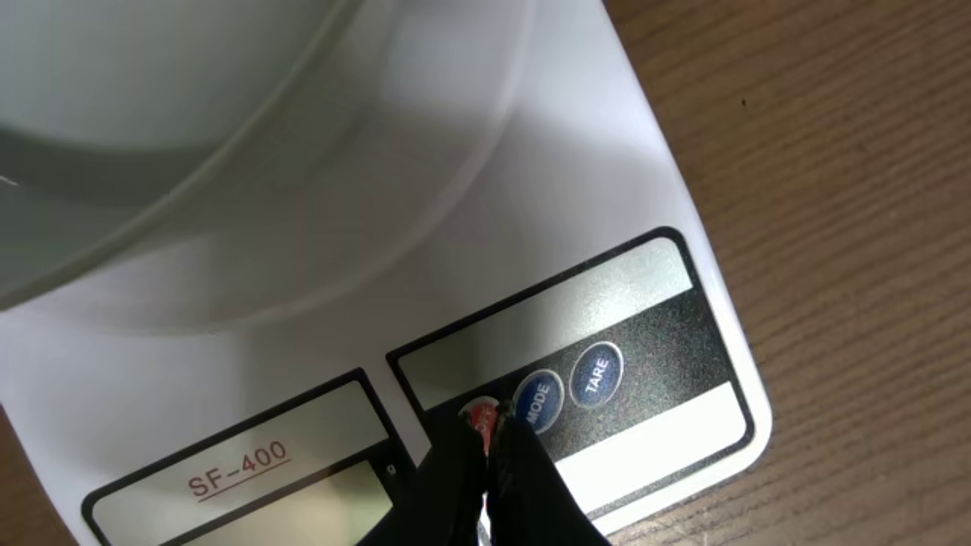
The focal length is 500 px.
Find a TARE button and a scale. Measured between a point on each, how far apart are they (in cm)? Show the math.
TARE button: pixel (598, 369), depth ~ 10.8 cm
Scale: pixel (231, 395), depth ~ 10.4 cm
Difference across the image ~ 7.9 cm
Depth difference = 10.8 - 10.4 = 0.4 cm
Total distance = sqrt(difference across the image**2 + depth difference**2) = sqrt(7.9**2 + 0.4**2) = 7.9 cm
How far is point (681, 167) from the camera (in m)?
0.13
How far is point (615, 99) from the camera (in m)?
0.10
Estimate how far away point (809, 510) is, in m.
0.13
